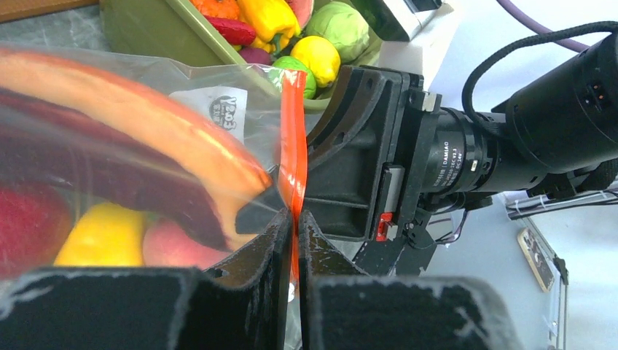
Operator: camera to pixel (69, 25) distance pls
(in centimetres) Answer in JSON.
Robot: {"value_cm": 34.3}
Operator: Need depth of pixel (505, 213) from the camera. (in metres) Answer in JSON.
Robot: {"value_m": 0.767}
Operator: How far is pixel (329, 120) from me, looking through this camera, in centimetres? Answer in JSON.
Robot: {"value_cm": 19.5}
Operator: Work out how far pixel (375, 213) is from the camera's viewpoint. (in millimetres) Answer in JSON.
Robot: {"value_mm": 186}
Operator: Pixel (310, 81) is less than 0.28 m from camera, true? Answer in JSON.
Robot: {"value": false}
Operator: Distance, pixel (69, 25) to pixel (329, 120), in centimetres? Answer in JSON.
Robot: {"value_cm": 34.0}
